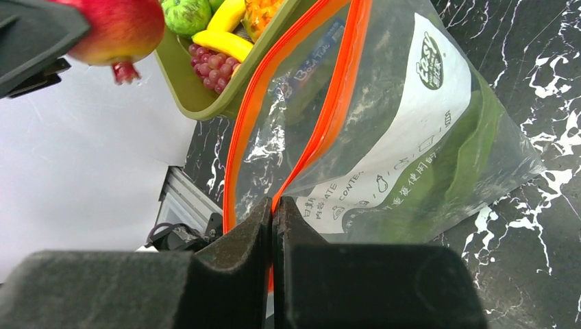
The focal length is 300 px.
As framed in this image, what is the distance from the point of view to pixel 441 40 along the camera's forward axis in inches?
6.01

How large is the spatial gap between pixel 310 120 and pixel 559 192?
254 millimetres

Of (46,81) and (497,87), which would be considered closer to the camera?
(46,81)

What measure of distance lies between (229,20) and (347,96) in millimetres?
387

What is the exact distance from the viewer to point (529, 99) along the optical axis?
28.7 centimetres

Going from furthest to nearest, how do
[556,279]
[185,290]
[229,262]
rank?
1. [556,279]
2. [229,262]
3. [185,290]

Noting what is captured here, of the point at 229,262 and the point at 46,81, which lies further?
the point at 46,81

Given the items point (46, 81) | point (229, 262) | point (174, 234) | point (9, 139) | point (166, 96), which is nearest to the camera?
point (229, 262)

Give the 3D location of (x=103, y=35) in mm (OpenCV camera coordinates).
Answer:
(-110, -78, 173)

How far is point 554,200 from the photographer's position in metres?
0.268

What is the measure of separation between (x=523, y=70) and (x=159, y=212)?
0.753 metres

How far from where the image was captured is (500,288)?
286mm

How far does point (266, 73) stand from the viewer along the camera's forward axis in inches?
6.70

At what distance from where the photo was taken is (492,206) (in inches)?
11.70

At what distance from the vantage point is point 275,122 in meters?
0.179

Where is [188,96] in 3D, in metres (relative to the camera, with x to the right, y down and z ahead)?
(-0.141, -0.097, 0.406)

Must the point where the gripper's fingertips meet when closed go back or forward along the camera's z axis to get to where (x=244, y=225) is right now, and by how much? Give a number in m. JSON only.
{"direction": "back", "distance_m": 0.045}

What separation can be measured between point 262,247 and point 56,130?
0.606 m

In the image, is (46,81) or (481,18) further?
(481,18)

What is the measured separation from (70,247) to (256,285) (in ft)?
2.382

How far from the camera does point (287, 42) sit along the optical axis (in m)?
0.162

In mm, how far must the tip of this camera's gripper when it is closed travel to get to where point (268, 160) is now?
38

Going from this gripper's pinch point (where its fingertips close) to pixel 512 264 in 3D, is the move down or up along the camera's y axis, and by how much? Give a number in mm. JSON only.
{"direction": "down", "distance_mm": 76}

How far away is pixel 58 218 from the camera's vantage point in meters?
0.592

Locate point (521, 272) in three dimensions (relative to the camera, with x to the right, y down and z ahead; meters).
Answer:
(0.218, 0.099, 0.278)

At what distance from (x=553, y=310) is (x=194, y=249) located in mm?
410

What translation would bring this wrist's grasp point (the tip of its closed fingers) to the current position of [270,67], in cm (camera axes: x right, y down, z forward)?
(-0.3, -7.4, 1.9)
